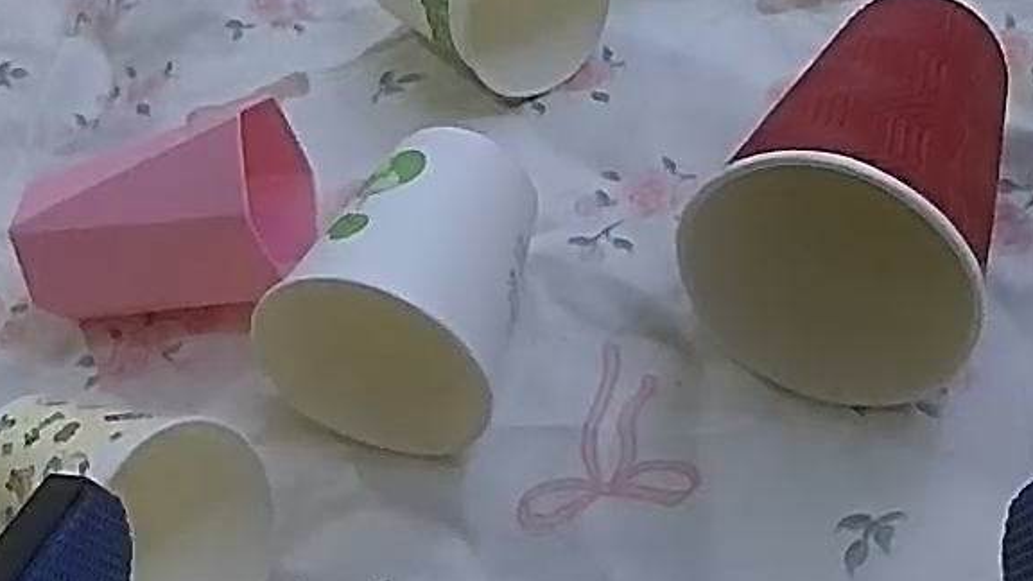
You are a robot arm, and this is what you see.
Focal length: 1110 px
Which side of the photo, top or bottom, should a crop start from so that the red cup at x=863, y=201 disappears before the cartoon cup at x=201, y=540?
Top.
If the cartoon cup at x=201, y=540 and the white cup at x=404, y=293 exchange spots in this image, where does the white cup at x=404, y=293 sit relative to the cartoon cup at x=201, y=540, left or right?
Left.
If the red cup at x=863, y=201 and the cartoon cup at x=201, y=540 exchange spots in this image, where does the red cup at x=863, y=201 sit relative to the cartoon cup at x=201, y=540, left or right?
Left.
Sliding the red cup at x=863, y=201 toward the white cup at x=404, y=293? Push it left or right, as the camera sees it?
Left.
